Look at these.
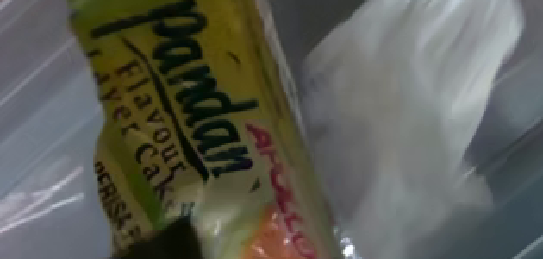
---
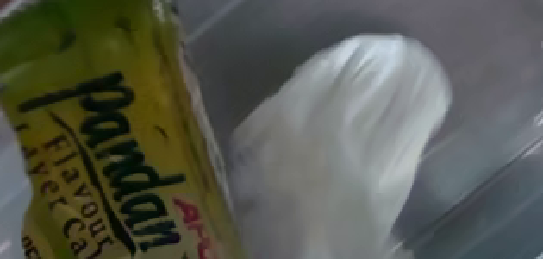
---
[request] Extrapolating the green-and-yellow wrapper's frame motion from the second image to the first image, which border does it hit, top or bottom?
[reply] top
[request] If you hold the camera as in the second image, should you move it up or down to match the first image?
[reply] down
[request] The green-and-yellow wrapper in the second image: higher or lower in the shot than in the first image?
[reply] lower
